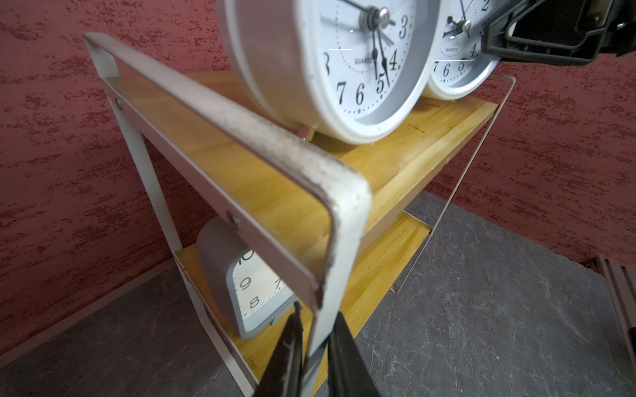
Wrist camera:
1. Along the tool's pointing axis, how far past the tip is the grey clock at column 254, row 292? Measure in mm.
62 millimetres or so.
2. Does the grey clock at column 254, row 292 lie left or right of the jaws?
I'm going with left.
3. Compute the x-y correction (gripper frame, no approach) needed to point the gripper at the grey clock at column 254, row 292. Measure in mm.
Move the gripper 48 millimetres to the left and 54 millimetres down.
